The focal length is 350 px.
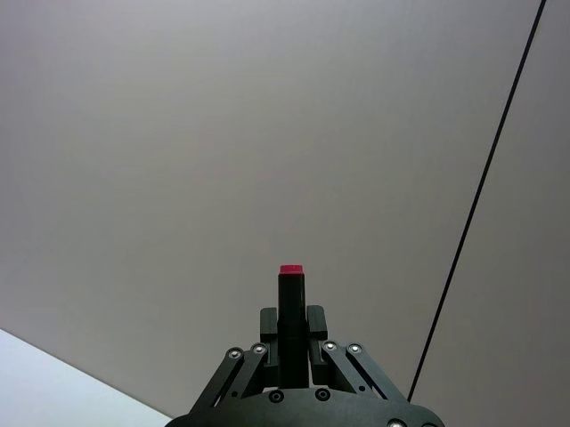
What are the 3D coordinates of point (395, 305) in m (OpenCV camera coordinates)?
(0.129, 0.105, 0.399)

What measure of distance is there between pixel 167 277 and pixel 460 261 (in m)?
0.37

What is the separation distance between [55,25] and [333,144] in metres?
0.47

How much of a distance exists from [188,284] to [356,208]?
25.1 centimetres

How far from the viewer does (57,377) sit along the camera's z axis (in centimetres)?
51.5

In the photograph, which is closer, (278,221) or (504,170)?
(504,170)

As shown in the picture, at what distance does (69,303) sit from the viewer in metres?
0.55

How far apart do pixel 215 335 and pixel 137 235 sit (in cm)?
18.3

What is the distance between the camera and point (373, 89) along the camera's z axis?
404 millimetres

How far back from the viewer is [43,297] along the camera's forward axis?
1.845 feet

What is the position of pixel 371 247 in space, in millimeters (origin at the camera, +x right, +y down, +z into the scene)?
(103, 39, 407)

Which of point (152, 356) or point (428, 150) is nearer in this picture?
point (428, 150)

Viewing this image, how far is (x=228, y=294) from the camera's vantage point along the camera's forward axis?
0.47 meters

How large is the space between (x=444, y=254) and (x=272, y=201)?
0.21 metres

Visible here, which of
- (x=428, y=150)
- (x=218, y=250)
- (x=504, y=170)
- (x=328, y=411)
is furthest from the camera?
(x=218, y=250)

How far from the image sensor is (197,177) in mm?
475

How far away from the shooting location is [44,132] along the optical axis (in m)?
0.55

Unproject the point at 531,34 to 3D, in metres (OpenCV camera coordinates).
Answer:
(0.254, -0.185, 0.356)

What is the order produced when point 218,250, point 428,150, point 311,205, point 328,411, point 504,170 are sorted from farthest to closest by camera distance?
1. point 218,250
2. point 311,205
3. point 428,150
4. point 504,170
5. point 328,411

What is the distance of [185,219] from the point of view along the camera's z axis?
0.48 m

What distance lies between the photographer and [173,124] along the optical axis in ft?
1.59

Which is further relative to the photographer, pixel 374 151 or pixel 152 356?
pixel 152 356

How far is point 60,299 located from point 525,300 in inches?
24.94
